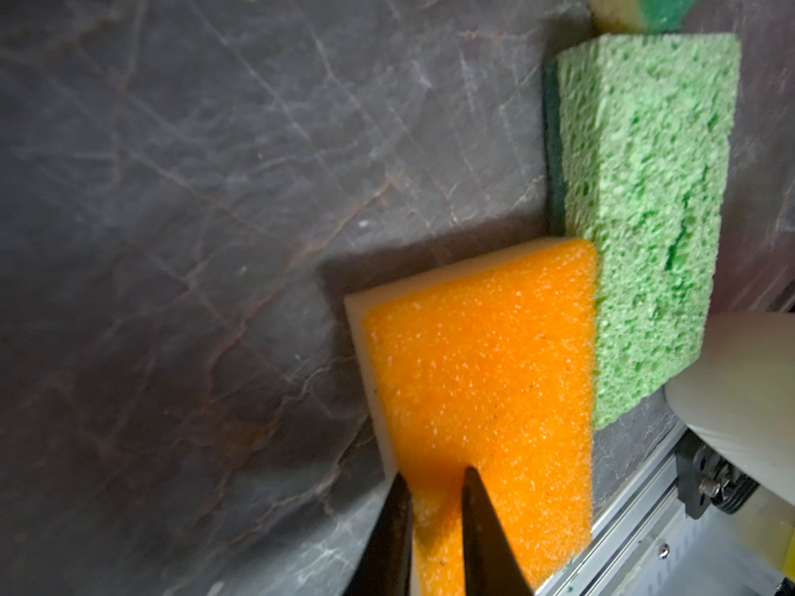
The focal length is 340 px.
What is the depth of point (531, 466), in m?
0.103
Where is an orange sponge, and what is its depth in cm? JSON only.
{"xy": [472, 338], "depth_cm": 8.2}
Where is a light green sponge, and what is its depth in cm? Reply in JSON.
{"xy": [648, 92], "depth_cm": 9.5}
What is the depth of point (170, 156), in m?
0.062
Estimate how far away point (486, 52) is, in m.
0.087
